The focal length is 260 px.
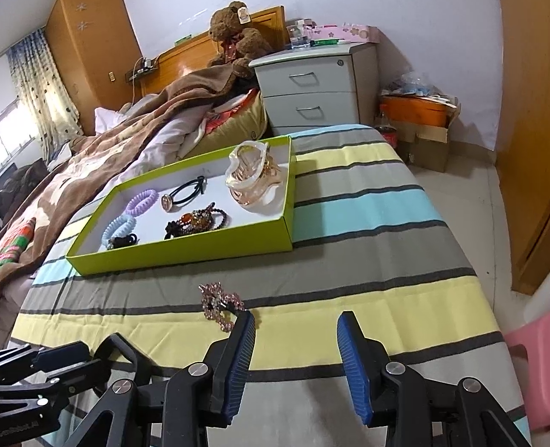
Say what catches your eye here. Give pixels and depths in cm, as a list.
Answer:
- pink beaded clip (220,302): 17.2 cm

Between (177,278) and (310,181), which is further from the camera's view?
(310,181)

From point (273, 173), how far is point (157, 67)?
2035mm

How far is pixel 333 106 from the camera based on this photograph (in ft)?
2.863

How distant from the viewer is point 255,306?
0.171m

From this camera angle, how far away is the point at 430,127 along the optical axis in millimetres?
890

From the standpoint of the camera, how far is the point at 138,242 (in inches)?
10.43

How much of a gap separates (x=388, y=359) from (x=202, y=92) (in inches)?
43.73

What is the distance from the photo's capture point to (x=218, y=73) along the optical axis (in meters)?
1.051

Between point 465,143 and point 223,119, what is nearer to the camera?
point 223,119

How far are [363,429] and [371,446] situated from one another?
0.037 feet

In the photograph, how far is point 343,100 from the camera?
0.835 meters

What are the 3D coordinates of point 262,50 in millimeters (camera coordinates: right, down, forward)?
(-71, -798, 1016)

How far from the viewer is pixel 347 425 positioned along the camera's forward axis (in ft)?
0.326

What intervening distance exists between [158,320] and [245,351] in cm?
12.3

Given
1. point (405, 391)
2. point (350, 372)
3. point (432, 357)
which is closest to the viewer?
point (405, 391)

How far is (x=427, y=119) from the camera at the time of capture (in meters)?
0.891

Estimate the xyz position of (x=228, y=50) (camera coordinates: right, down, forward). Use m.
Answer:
(-0.233, -0.821, 1.031)
